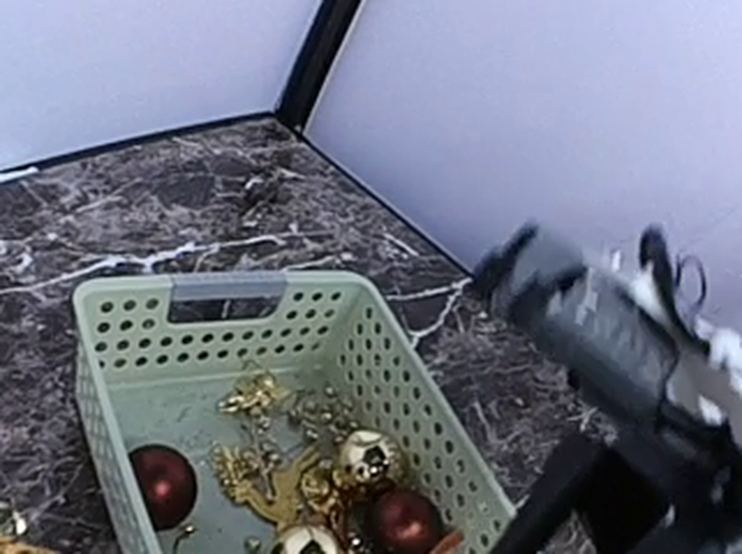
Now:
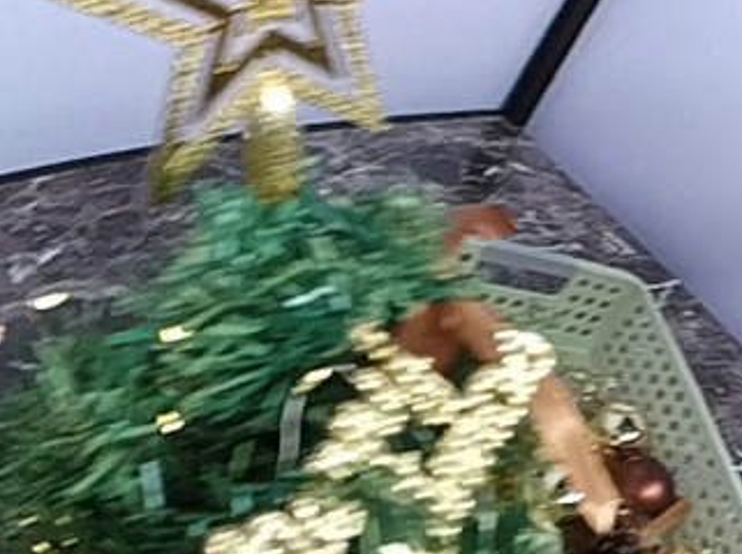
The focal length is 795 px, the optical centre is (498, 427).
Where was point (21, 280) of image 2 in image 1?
out of view
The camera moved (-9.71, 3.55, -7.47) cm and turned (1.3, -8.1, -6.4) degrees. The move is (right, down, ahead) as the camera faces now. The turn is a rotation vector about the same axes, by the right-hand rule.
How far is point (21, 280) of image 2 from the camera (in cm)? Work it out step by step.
Same point in image 1: out of view, so can't triangulate
Depth ≈ 45.0 cm
